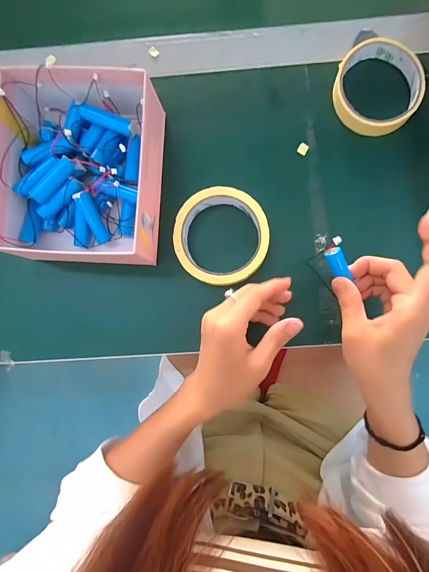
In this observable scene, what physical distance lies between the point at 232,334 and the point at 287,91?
0.264 m

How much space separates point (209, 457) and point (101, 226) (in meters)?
0.306

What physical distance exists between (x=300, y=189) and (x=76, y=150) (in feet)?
0.734

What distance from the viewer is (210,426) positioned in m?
0.418

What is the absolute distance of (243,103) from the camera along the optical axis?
1.079 feet

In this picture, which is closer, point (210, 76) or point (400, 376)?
point (400, 376)

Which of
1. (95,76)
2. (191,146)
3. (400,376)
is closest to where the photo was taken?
(400,376)

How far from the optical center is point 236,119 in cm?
33.0

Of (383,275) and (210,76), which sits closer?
(383,275)

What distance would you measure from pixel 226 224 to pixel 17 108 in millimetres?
224

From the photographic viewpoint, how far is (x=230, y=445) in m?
0.372

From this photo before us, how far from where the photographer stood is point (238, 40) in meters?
0.337

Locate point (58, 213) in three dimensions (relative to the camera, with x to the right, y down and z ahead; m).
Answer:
(-0.154, -0.071, 0.326)

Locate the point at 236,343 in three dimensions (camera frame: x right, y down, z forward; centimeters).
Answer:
(2.0, 4.7, 23.5)

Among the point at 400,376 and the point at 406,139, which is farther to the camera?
the point at 406,139

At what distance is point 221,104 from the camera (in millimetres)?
333

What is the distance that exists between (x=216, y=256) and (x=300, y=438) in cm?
29.8

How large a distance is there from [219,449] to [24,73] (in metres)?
0.454

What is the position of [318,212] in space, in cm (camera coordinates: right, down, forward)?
(11.1, -7.5, 30.7)

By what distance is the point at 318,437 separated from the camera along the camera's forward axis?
412 millimetres

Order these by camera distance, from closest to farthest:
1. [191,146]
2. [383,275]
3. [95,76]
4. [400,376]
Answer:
[400,376] → [383,275] → [95,76] → [191,146]

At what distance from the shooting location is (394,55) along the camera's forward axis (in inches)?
11.84

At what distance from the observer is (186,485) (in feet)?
0.764
